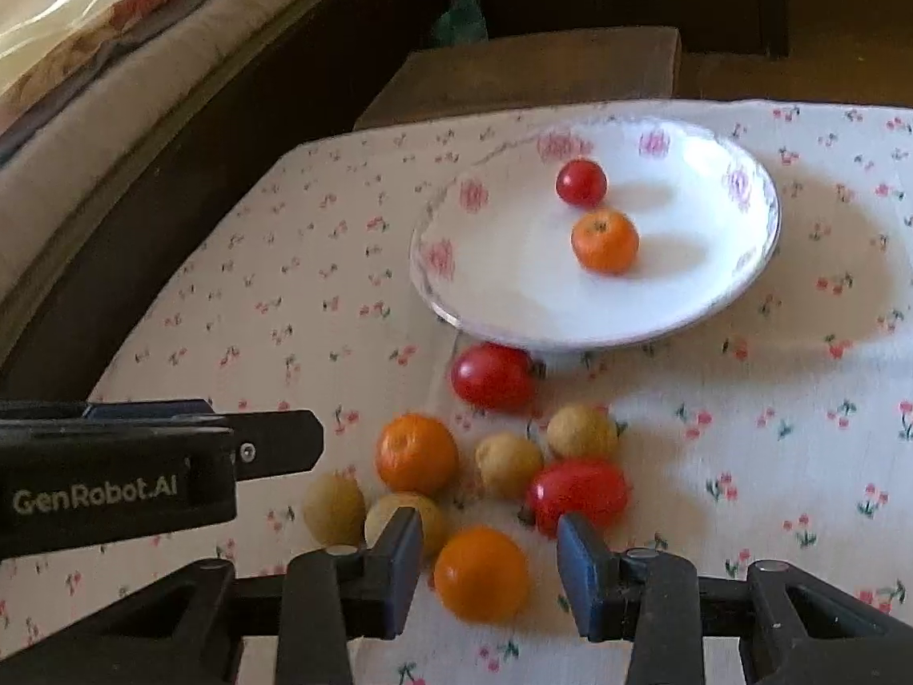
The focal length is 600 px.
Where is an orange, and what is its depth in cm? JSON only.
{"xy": [605, 242], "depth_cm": 27.1}
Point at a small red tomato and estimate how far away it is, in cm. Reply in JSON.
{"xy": [581, 183], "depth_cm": 30.7}
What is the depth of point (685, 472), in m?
0.219
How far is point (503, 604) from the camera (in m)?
0.189
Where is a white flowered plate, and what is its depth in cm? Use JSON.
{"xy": [507, 302], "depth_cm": 29.1}
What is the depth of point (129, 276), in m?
0.390
